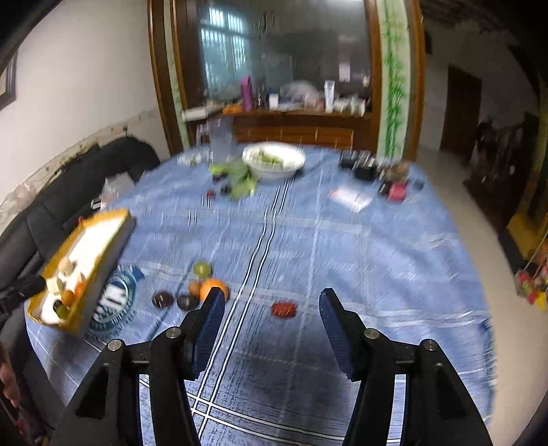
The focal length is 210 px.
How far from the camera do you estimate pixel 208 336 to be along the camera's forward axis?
7.7cm

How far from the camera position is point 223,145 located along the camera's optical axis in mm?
543

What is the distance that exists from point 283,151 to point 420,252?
41.1 centimetres

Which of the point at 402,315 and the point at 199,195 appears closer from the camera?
the point at 402,315

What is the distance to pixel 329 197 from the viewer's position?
43.2 centimetres

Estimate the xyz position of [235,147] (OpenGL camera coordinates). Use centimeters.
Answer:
(-10.0, 25.5, -56.0)

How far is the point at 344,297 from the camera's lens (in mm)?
246

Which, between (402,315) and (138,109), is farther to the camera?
(138,109)

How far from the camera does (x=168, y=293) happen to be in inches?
10.47

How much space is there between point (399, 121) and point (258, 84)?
35.85 inches

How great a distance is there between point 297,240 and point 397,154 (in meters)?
1.212

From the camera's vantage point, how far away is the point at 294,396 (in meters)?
0.162

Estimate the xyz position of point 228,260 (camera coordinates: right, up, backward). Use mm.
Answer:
(-64, -36, -315)

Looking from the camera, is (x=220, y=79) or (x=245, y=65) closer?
(x=245, y=65)

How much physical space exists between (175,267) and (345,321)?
0.290 metres

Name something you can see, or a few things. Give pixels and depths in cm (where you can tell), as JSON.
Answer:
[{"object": "orange", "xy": [209, 287]}, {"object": "red fruit", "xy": [283, 309], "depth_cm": 22.9}]

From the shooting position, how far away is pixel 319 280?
27.1cm

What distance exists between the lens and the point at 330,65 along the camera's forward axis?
2.881ft
